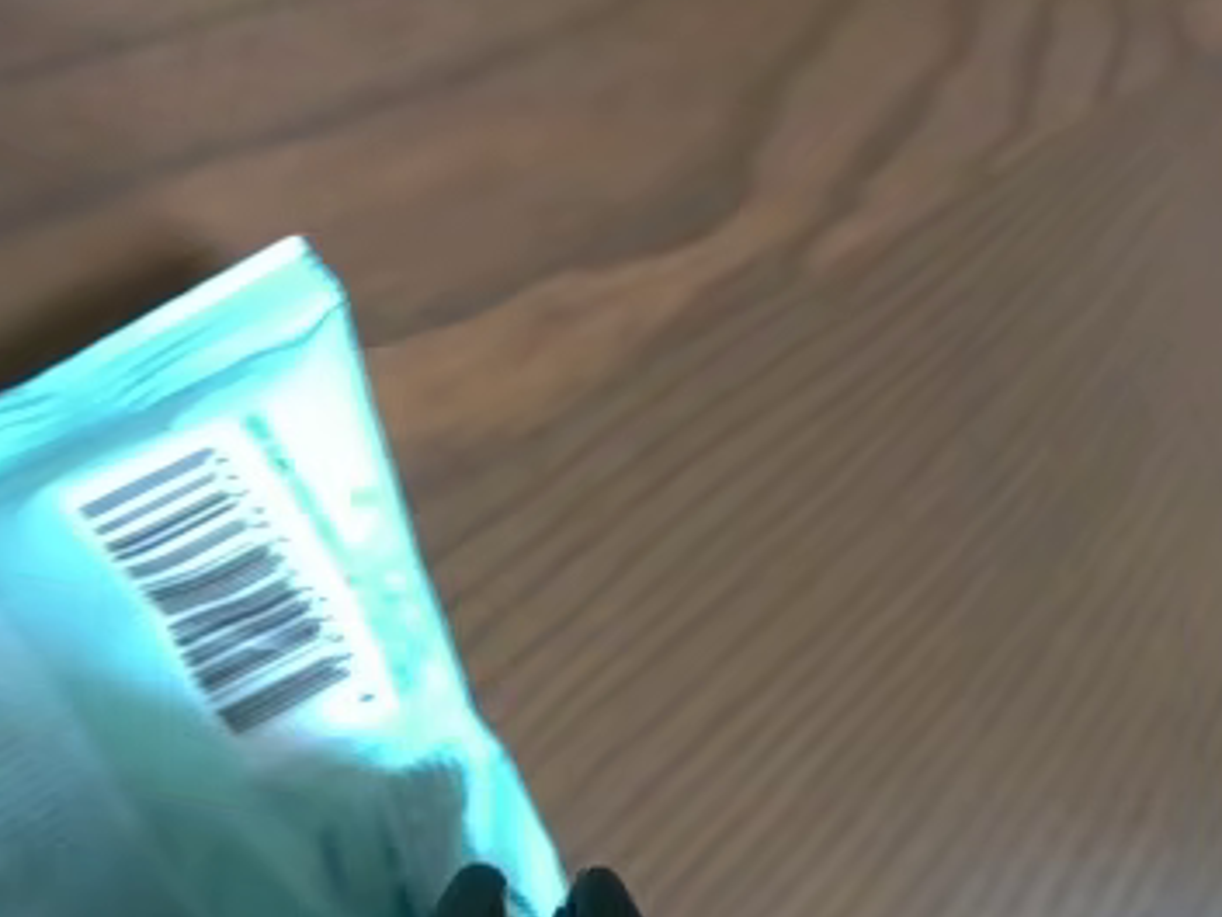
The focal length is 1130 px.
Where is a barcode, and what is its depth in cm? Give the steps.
Pixel: (189, 526)
Endpoints: (148, 461), (314, 701)
Apparent span = √((314 − 148)² + (701 − 461)²) = 292 px
True span ≈ 2.7 cm
Distance from the camera = focal length × true span ÷ apparent span = 1130 × 2.7 ÷ 292 = 10.4 cm
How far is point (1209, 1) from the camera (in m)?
0.352
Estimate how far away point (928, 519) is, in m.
0.186
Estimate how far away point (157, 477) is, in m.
0.105
